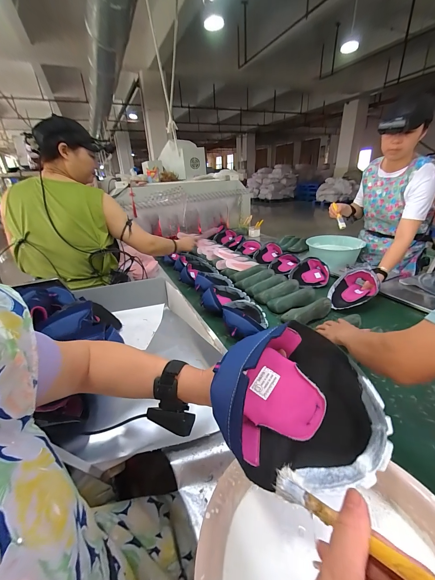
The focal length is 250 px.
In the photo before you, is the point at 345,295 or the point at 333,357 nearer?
the point at 333,357

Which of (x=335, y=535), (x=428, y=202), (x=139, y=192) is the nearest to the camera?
(x=335, y=535)

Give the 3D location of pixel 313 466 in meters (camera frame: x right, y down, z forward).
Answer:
(0.112, 0.206, 0.285)

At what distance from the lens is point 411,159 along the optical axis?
1.13m

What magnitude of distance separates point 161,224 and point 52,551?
2.17 metres

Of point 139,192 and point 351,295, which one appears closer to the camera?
point 351,295

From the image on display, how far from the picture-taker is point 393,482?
34.5 centimetres

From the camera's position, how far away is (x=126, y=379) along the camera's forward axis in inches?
14.33

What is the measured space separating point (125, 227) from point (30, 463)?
946mm

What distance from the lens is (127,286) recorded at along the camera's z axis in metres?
1.00

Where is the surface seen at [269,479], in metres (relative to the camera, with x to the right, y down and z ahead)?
(0.055, 0.202, 0.261)

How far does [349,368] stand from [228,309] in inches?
23.54

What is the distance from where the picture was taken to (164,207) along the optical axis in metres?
2.06

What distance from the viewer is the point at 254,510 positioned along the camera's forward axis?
0.35 m

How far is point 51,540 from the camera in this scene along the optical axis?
0.20 m

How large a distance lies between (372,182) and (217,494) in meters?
1.57

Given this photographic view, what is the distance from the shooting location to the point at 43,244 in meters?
0.95

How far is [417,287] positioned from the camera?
1.13 metres

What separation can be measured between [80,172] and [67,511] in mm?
1152

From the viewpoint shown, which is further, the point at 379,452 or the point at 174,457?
the point at 174,457

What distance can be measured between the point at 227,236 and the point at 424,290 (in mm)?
1416

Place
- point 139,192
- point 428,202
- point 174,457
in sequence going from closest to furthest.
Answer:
point 174,457 → point 428,202 → point 139,192

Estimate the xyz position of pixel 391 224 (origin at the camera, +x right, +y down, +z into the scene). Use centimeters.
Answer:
(90.0, -34.0, 126.5)
